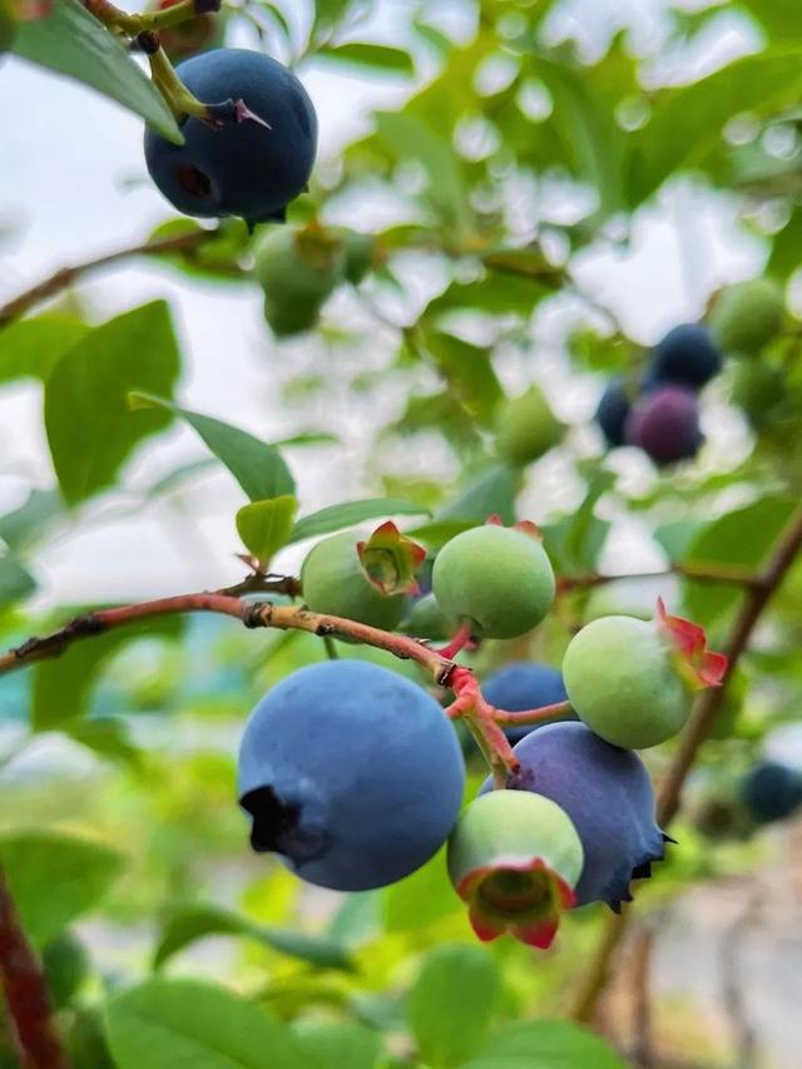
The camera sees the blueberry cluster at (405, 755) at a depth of one hundred twenty millimetres.
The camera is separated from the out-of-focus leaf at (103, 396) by one hundred ninety-eight millimetres.
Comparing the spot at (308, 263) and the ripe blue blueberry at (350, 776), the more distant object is the spot at (308, 263).
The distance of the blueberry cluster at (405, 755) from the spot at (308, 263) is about one hundred millimetres.
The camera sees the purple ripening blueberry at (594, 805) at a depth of one hundred twenty-eight millimetres.
